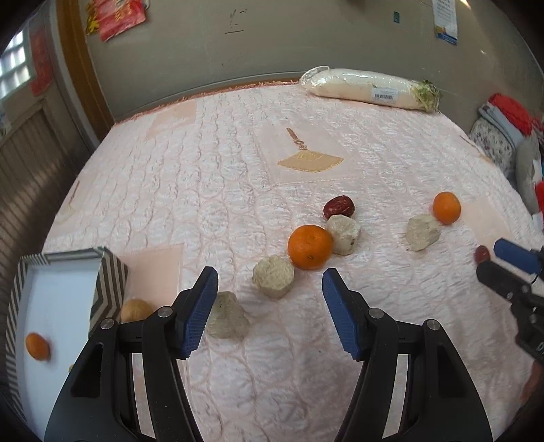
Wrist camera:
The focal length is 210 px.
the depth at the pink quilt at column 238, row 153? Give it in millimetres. 252 millimetres
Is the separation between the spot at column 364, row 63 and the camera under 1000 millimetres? yep
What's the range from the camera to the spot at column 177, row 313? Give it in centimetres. 7.4 centimetres
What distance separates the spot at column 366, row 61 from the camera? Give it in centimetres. 51.0 centimetres
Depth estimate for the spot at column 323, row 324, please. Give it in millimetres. 127 millimetres
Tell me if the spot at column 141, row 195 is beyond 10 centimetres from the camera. yep
